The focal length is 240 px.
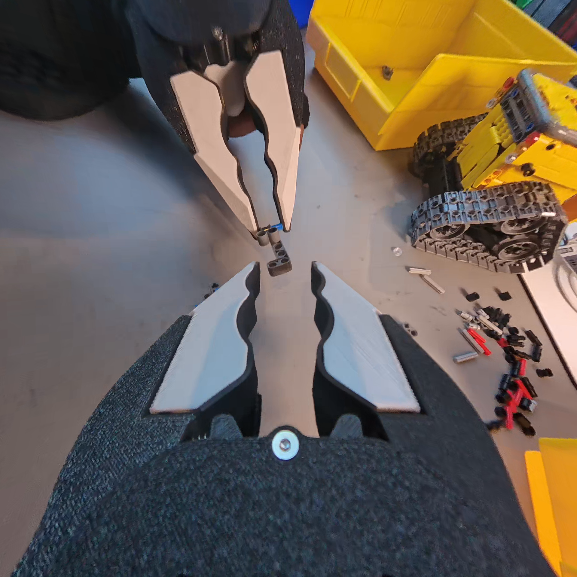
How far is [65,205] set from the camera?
19.1cm

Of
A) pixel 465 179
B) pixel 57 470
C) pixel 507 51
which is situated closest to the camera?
pixel 57 470

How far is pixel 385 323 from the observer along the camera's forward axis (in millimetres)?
90

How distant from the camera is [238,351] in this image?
79 mm

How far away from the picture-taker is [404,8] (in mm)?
348

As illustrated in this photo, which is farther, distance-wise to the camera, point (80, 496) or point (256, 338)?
point (256, 338)

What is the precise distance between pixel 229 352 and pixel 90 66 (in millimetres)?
329

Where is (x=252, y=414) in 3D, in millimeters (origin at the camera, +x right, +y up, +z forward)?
(-23, -82, 158)

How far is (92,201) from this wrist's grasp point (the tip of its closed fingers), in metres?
0.175

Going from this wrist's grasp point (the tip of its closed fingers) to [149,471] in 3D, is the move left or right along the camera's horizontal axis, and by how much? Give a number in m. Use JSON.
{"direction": "left", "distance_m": 0.027}

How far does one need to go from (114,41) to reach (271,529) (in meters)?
0.341

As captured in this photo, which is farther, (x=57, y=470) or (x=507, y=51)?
(x=507, y=51)

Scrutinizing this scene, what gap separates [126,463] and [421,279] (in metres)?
0.252

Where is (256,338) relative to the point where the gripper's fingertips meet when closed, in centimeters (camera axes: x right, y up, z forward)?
(-2.4, -5.2, 2.7)

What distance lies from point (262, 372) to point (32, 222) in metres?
0.203

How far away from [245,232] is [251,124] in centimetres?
8.9

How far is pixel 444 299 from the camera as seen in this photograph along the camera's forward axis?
0.233m

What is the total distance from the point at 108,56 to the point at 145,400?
325 millimetres

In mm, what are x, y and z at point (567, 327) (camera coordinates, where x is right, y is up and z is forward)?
(283, -39, 246)

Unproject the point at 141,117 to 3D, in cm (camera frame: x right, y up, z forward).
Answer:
(-15.0, 17.5, 24.7)

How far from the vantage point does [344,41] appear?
0.351m

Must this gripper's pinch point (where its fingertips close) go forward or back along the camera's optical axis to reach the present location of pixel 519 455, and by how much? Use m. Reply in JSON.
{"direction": "forward", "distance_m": 0.032}

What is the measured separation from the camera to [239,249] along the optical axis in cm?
20.8

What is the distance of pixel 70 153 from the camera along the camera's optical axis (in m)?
0.212

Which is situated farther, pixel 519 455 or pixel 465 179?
pixel 465 179

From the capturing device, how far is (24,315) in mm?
154

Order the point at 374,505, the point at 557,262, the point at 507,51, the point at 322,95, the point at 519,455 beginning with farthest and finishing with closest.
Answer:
the point at 507,51 → the point at 322,95 → the point at 557,262 → the point at 519,455 → the point at 374,505
